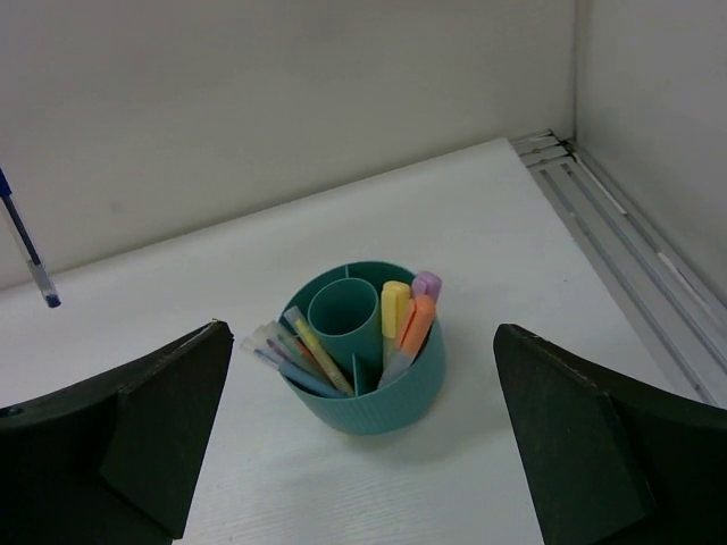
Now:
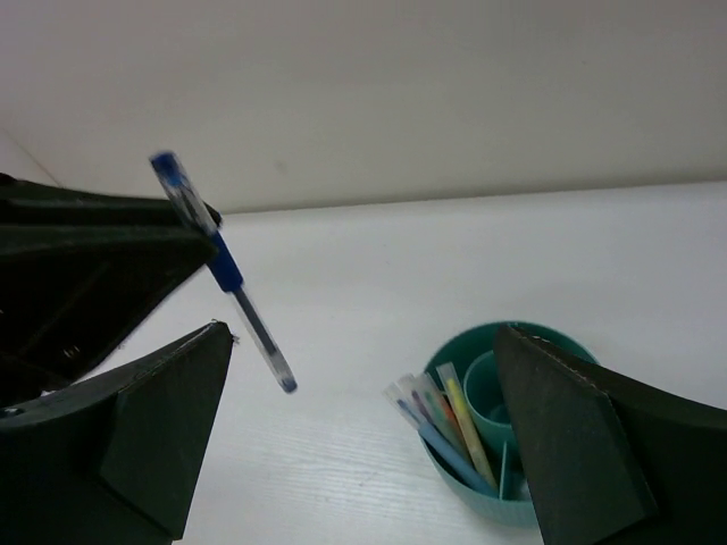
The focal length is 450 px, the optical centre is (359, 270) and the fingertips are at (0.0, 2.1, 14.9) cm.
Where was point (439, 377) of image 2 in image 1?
[288, 322]
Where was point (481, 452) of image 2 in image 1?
[338, 373]
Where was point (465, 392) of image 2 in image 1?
[310, 322]
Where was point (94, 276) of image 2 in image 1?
out of view
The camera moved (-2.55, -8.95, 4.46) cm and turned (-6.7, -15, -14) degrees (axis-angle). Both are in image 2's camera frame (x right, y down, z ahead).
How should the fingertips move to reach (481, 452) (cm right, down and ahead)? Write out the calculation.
Match in image 1: (338, 373)
Lens distortion: small
With the camera's turn undone = (338, 373) rotated by (6.7, 15, 14) degrees = (437, 327)
Disparity in y = 327 - 452 = -125 px
Pixels from centre = 327 - 270 = 57 px
Depth = (focal length * move down - pixels from centre * move ahead) / disparity = (450 * (-8.95) - 57 * 4.46) / (-125) = (-4027.5 - 254.22) / (-125) = -4281.72 / (-125) = 34.3 cm
Right of the camera: about 9.3 cm
Down from the camera: about 14.0 cm
From the fingertips = (right, down, depth) - fingertips = (9.3, 14.0, 34.3) - (0.0, 2.1, 14.9) = (9.3, 11.9, 19.4) cm
Between the fingers? no
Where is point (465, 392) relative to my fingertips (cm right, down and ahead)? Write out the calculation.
Match in image 1: (310, 322)
Lens distortion: small
With the camera's turn undone = (310, 322) rotated by (6.7, 15, 14) degrees = (423, 271)
Disparity in y = 271 - 392 = -121 px
Pixels from centre = 271 - 270 = 1 px
Depth = (focal length * move down - pixels from centre * move ahead) / disparity = (450 * (-8.95) - 1 * 4.46) / (-121) = (-4027.5 - 4.46) / (-121) = -4031.96 / (-121) = 33.3 cm
Right of the camera = (x - centre x) * depth / focal length = (465 - 359) * 33.3 / 450 = 7.8 cm
Down from the camera = (y - centre y) * depth / focal length = (392 - 270) * 33.3 / 450 = 9.0 cm
From the fingertips = (right, down, depth) - fingertips = (7.8, 9.0, 33.3) - (0.0, 2.1, 14.9) = (7.8, 6.9, 18.4) cm
Between the fingers? no
